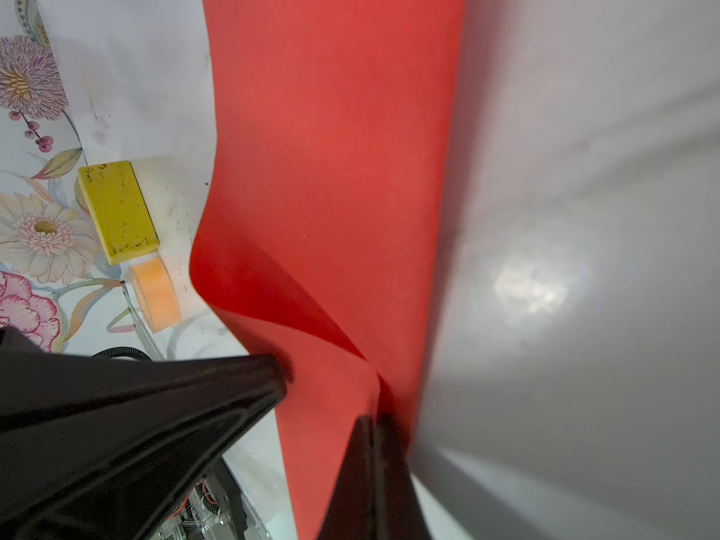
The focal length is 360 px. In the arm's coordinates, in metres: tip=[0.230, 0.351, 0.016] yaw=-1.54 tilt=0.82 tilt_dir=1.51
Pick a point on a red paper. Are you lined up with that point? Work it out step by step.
Red paper: at (332, 12)
Going straight down, the gripper lands at: (381, 423)
Offset right in the image ~ -0.005 m
Offset up in the image ~ 0.092 m
Image right, in the arm's axes = (cos(yaw), sin(yaw)) = (cos(-1.54), sin(-1.54)) = (0.031, -1.000)
Image up, in the arm's axes = (-sin(yaw), cos(yaw)) = (1.000, 0.031)
Move = offset right * image right + offset up * image up = -0.005 * (0.031, -1.000) + 0.092 * (1.000, 0.031) = (0.092, 0.008) m
New position = tip + move = (0.230, 0.351) + (0.092, 0.008) = (0.322, 0.359) m
Distance to move = sqrt(0.092**2 + 0.008**2) = 0.092 m
Lined up (within 0.02 m)? 0.092 >= 0.02, so no
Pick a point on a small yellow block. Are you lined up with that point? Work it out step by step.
Small yellow block: at (114, 198)
Going straight down, the gripper lands at: (381, 423)
Offset right in the image ~ -0.235 m
Offset up in the image ~ 0.010 m
Image right, in the arm's axes = (cos(yaw), sin(yaw)) = (cos(-1.54), sin(-1.54)) = (0.031, -1.000)
Image up, in the arm's axes = (-sin(yaw), cos(yaw)) = (1.000, 0.031)
Move = offset right * image right + offset up * image up = -0.235 * (0.031, -1.000) + 0.010 * (1.000, 0.031) = (0.003, 0.235) m
New position = tip + move = (0.230, 0.351) + (0.003, 0.235) = (0.233, 0.586) m
Distance to move = sqrt(0.003**2 + 0.235**2) = 0.235 m
Lined up (within 0.02 m)? 0.235 >= 0.02, so no
